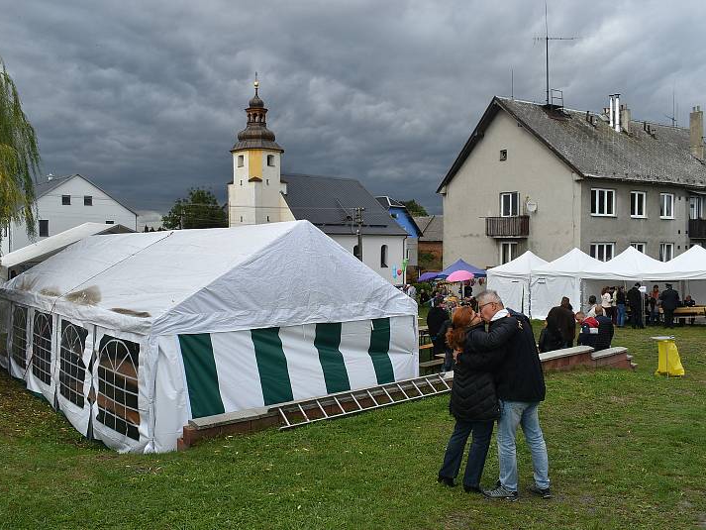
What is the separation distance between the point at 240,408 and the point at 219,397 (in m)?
0.36

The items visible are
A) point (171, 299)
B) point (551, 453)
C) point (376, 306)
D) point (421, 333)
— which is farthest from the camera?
point (421, 333)

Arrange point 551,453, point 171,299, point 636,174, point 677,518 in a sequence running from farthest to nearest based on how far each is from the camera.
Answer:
point 636,174 > point 171,299 > point 551,453 > point 677,518

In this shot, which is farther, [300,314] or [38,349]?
[38,349]

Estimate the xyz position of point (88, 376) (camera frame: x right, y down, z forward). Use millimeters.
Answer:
(-3939, 1667, 9981)

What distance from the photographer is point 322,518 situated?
5.46m

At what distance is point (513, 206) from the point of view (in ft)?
112

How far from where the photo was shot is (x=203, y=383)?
347 inches

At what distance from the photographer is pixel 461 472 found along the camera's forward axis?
659cm

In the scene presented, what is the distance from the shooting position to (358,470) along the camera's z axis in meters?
6.78

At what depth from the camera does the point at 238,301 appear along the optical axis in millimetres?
9450

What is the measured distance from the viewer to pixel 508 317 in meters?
5.70

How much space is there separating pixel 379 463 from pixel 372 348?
397cm

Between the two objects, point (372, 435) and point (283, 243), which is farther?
point (283, 243)

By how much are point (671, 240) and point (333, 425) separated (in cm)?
3156

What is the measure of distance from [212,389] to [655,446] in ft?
17.7

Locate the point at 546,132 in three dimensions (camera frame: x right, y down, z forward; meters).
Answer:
(9.27, -6.38, 32.57)

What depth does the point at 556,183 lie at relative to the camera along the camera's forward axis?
104 ft

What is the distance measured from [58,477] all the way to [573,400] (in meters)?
6.99

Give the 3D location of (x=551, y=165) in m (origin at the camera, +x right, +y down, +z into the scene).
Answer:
(9.29, -4.65, 31.82)

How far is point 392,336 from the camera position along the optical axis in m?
11.2

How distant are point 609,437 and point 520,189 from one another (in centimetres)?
2661

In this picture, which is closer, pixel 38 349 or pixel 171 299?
pixel 171 299
